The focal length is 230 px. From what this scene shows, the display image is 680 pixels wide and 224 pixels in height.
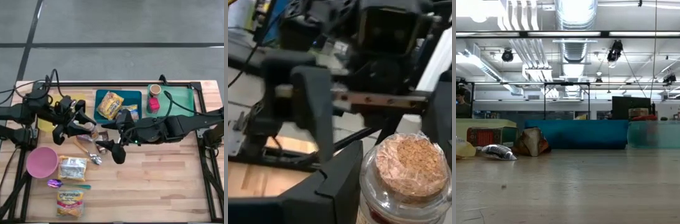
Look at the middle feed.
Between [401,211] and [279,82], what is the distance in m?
0.138

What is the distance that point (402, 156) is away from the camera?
84mm

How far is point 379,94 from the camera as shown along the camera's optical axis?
19.3cm

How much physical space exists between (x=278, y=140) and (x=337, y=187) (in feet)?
2.501

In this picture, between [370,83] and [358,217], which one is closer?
[358,217]

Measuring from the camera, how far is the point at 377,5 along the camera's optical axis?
15.9 centimetres

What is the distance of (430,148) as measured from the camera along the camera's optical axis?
8.6 cm

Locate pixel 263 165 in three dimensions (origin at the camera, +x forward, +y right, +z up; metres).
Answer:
(0.682, -0.208, -0.148)

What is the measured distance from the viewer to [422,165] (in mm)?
80

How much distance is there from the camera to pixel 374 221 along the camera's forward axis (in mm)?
82

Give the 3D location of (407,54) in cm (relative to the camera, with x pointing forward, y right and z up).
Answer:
(18.8, 5.8, 5.0)

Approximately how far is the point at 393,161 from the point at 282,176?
632 mm

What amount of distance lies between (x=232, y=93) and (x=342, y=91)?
303.9cm

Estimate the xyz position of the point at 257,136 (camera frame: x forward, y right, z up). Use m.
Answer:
(0.664, -0.217, -0.066)

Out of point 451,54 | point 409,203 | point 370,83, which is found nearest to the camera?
point 409,203

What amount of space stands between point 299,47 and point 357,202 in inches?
19.25

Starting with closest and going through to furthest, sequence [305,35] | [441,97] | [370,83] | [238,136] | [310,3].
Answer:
[441,97] < [370,83] < [310,3] < [305,35] < [238,136]

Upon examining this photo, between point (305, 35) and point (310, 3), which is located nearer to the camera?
point (310, 3)

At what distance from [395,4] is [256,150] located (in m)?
0.605

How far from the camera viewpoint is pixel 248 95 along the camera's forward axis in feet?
10.058

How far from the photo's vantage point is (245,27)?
130.0 cm

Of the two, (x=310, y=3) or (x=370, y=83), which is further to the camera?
(x=310, y=3)

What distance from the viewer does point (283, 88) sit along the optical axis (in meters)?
0.183
